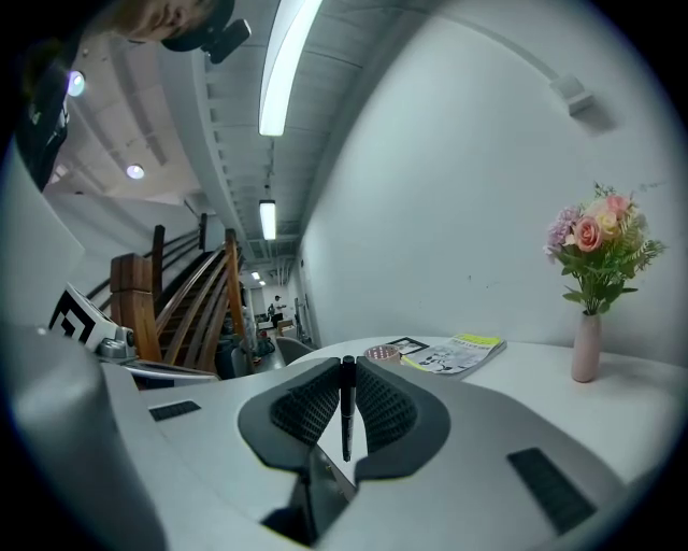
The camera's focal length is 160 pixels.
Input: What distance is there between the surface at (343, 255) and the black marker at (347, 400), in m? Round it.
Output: 1.4 m.
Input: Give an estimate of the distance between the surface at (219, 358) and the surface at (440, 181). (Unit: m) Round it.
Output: 2.6 m.
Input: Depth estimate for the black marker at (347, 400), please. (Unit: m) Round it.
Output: 0.1 m.
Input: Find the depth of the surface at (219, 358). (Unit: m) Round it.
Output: 1.6 m.
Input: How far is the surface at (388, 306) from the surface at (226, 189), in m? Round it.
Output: 2.4 m.
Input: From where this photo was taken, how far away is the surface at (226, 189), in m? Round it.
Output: 1.7 m.
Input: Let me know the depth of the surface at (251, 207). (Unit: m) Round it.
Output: 2.4 m.
